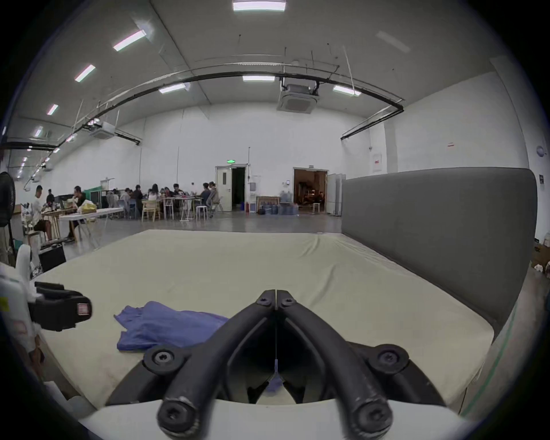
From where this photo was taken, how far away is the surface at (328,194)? 7.11 m
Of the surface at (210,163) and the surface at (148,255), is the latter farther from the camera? no
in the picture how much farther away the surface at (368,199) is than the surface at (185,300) 0.58 m
